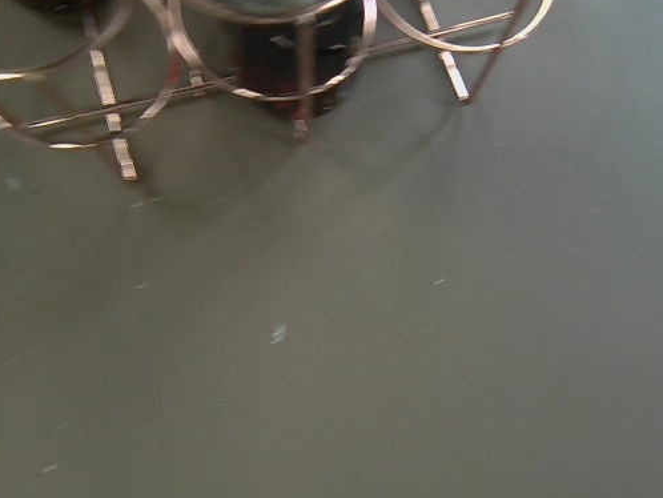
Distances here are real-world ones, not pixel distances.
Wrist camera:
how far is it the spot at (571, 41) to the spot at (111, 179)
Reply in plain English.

The segment joining the spot at (571, 41) and the spot at (111, 179) has a length of 28.0 cm.

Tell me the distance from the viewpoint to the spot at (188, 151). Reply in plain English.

From the lens, the spot at (188, 151) is about 33.9 cm away.

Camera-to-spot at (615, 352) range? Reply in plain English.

The distance from the camera to the spot at (615, 352) is 32.2 cm.

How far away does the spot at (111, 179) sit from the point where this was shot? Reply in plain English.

The spot at (111, 179) lies at roughly 33.2 cm from the camera.

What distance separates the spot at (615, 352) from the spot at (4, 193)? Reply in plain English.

The real-world distance between the spot at (615, 352) and the spot at (4, 193) is approximately 33.1 cm.

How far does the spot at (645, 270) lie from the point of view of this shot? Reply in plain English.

Along the camera's viewing axis, the spot at (645, 270) is 33.5 cm out.

